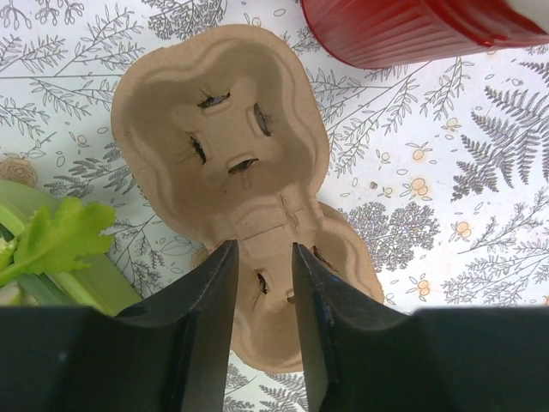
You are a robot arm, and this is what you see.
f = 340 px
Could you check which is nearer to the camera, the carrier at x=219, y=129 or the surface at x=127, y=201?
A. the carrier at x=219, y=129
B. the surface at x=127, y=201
A.
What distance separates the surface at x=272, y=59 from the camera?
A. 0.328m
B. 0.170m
B.
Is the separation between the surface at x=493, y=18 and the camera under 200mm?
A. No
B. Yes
B.
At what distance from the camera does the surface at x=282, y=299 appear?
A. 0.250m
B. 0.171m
A.
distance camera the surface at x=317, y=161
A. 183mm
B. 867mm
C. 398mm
A.
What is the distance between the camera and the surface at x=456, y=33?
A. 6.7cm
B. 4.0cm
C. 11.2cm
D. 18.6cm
C.
